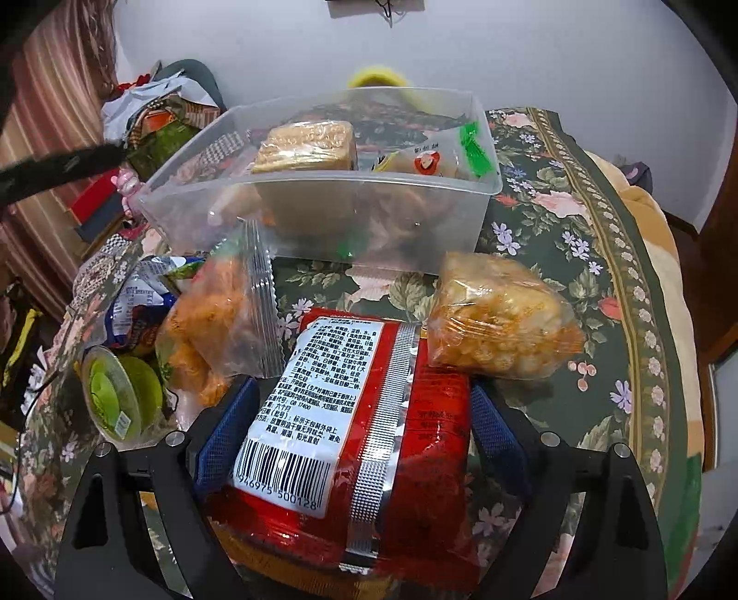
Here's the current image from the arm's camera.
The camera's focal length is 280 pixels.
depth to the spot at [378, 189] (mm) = 121
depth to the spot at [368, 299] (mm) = 160
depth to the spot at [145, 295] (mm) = 131
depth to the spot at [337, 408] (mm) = 87
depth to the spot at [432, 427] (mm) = 80
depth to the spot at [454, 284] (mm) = 96
